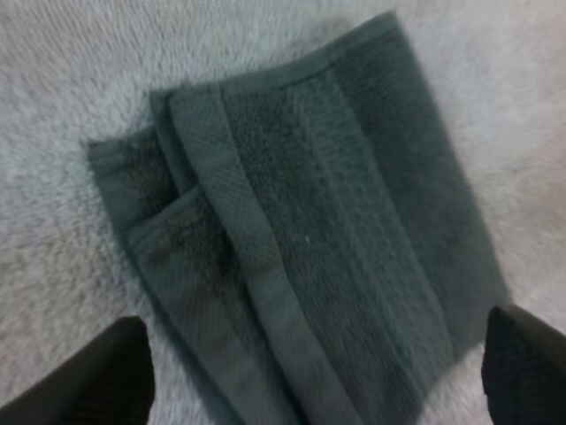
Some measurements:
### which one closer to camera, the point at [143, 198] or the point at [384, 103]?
The point at [143, 198].

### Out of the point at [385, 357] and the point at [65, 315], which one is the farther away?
The point at [385, 357].

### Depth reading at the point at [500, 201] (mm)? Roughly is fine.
270 millimeters.

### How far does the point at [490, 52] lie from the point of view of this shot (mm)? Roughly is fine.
284 millimeters.

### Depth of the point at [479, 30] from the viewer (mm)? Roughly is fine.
282 millimeters.

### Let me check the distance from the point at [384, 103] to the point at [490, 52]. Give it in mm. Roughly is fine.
89 millimeters.

